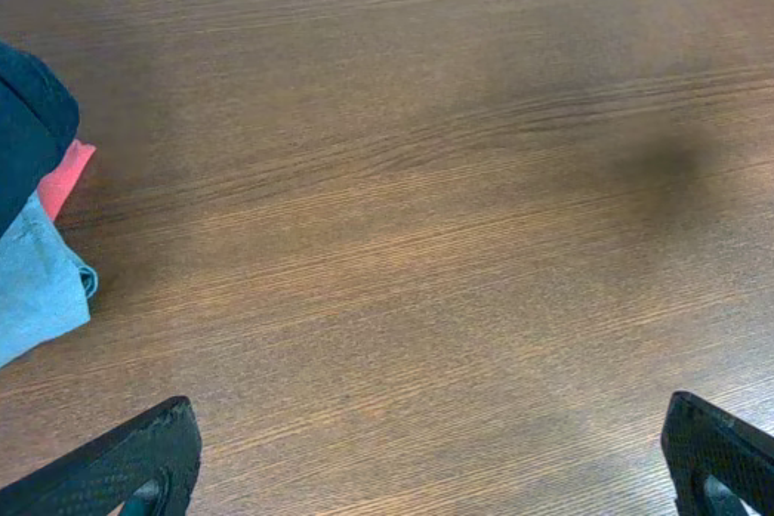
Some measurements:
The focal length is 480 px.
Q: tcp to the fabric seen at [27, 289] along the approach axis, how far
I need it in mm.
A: 162 millimetres
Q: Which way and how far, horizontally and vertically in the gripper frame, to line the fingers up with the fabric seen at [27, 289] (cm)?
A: left by 23.1 centimetres, down by 6.6 centimetres
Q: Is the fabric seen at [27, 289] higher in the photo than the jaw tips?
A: yes
